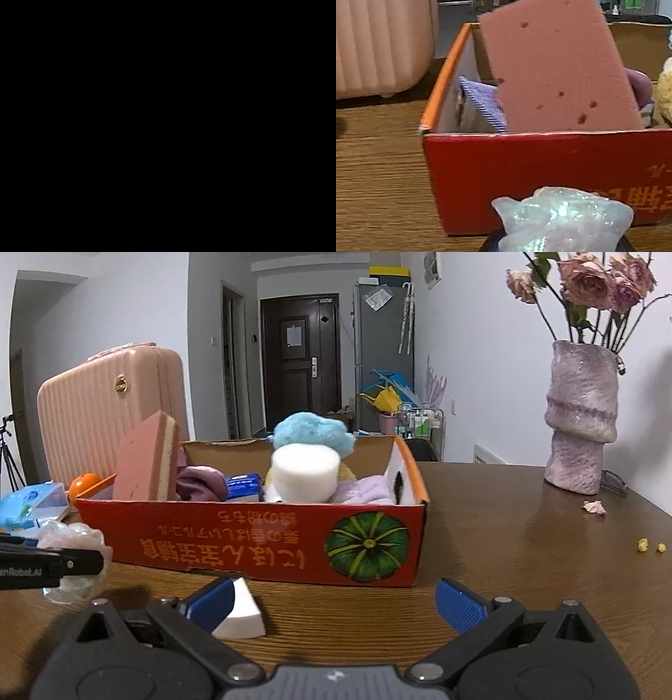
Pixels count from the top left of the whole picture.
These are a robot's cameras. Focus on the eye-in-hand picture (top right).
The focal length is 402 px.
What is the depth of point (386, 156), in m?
0.304
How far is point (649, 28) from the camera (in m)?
0.403
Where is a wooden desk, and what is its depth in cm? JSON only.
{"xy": [346, 201], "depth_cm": 25.4}
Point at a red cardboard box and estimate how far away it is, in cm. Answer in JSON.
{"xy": [657, 176], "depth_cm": 21.7}
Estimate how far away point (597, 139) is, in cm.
19.8
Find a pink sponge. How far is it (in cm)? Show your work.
Pixel: (561, 61)
Endpoints: (498, 89), (617, 51)
Span in pixels = √((617 − 498)² + (89 − 51)²) = 125 px
True span ≈ 6.9 cm
Depth = focal length × true span / span in pixels = 402 × 6.9 / 125 = 22.2 cm
